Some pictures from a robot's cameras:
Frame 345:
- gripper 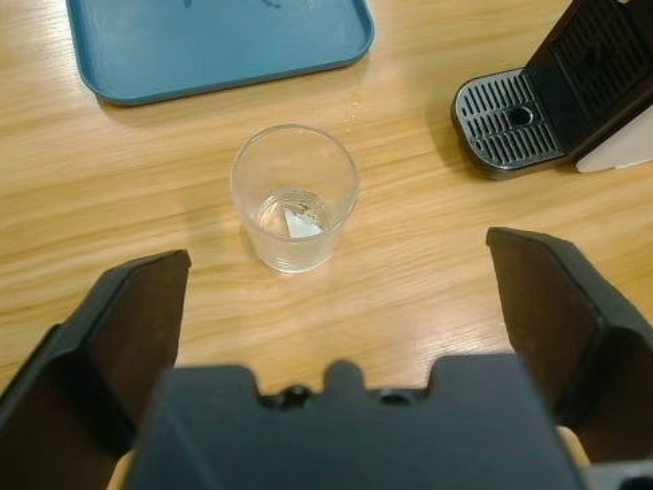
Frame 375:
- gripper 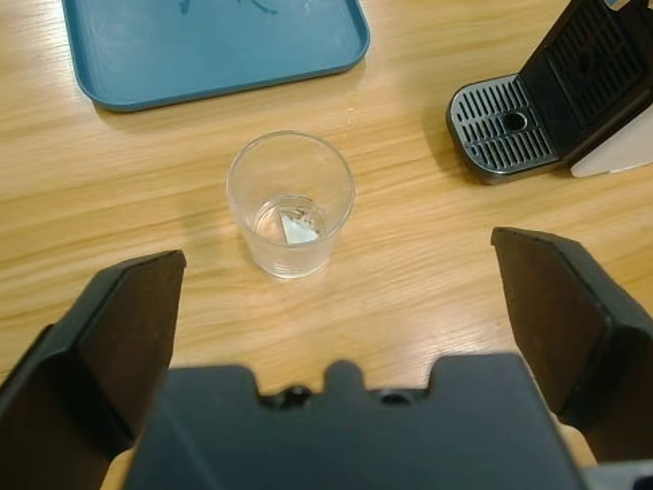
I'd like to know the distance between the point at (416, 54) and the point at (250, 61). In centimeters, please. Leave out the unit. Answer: 15
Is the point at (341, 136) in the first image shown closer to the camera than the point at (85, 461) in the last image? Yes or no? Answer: No.
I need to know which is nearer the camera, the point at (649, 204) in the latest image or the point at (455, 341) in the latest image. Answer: point at (455, 341) in the latest image
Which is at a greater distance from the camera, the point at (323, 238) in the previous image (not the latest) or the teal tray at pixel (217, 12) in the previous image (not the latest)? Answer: teal tray at pixel (217, 12) in the previous image (not the latest)
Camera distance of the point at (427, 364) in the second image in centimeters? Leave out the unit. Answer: 28
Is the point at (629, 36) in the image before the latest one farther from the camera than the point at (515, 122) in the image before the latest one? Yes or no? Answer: No.
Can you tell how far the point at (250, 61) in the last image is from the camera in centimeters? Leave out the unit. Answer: 35
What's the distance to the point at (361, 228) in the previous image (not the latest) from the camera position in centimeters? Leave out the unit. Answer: 31
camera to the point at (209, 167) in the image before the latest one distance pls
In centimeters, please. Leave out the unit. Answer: 31
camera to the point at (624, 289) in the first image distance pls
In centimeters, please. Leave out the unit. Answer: 32
